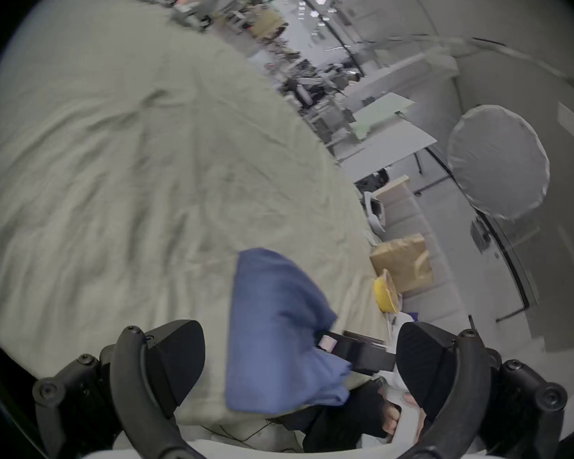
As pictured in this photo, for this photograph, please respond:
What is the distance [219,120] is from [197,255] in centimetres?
27.1

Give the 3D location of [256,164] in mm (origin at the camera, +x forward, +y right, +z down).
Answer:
(359, -59, -124)

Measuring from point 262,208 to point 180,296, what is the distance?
19.4 cm

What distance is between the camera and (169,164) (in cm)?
20.3

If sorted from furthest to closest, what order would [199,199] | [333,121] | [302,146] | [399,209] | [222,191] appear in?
1. [333,121]
2. [399,209]
3. [302,146]
4. [222,191]
5. [199,199]

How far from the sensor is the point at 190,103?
275 millimetres

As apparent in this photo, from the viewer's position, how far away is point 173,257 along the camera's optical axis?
0.167 m

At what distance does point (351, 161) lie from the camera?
3.464 meters

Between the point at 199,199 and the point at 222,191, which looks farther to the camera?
the point at 222,191

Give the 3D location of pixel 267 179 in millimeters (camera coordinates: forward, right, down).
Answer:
(366, -38, -95)

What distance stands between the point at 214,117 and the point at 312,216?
0.980ft

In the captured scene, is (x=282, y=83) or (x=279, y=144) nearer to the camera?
(x=279, y=144)

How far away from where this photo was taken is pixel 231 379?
0.142 metres

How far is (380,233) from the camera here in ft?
3.442

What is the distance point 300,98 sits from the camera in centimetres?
336.1

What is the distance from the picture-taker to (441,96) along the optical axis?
13.652 ft

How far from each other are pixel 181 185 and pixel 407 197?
1.347m

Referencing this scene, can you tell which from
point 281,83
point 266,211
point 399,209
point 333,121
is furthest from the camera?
point 333,121

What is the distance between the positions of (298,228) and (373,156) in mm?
3280

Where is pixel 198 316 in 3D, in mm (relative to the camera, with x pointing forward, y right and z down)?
(158, -82, 79)

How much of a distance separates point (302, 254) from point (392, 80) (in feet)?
21.435

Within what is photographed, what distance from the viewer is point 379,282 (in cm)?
65.1

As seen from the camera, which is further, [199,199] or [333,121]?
[333,121]
